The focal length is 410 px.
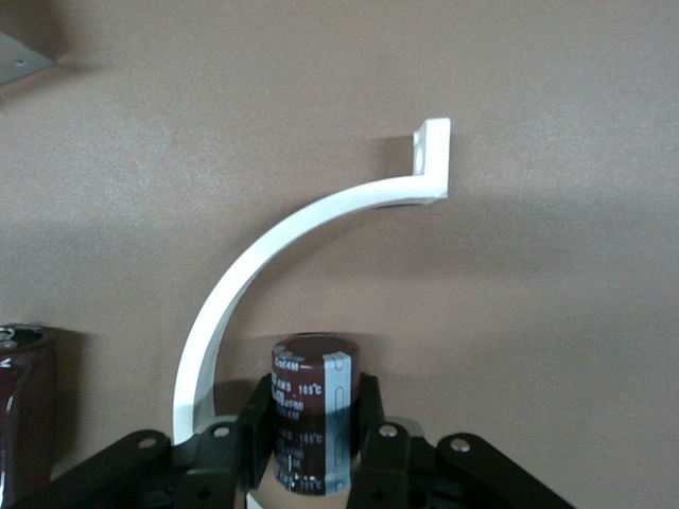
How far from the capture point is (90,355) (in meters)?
0.15

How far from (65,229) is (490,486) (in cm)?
15.9

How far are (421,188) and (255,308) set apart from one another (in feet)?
0.25

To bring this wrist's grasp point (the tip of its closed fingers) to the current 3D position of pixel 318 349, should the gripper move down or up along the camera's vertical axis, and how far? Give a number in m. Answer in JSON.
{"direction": "up", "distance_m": 0.032}

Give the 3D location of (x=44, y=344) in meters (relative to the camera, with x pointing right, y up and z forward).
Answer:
(-0.105, -0.030, 0.143)

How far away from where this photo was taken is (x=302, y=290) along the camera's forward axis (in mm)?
154

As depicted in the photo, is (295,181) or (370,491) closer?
(370,491)

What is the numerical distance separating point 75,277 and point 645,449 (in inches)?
9.24

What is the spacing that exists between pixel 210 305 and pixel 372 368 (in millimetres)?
67

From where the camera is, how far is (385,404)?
0.528ft

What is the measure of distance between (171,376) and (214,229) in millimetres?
59

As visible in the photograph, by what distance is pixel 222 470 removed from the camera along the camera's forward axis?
94 mm

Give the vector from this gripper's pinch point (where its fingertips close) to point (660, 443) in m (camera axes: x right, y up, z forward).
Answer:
(0.140, -0.013, 0.003)

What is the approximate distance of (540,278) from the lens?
15.7cm

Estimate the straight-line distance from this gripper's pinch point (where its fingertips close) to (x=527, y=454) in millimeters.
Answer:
87

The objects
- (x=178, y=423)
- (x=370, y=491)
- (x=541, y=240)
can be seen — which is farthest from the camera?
(x=541, y=240)

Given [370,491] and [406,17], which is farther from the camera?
[406,17]

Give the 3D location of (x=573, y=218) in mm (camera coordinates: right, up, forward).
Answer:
(87, 15, 154)

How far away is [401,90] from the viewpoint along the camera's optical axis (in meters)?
0.15

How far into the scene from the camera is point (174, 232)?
5.90 inches

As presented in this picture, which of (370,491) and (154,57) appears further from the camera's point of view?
(154,57)

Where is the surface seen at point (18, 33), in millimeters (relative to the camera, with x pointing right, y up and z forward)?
(-111, 77, 140)

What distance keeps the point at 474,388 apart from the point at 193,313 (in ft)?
0.37

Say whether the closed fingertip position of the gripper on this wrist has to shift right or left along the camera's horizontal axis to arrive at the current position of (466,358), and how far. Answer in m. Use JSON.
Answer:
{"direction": "right", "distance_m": 0.058}

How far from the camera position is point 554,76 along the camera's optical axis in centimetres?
14.8

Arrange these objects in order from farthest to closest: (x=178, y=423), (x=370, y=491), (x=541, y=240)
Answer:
(x=541, y=240) > (x=178, y=423) > (x=370, y=491)

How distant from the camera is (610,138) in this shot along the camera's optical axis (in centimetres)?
15.1
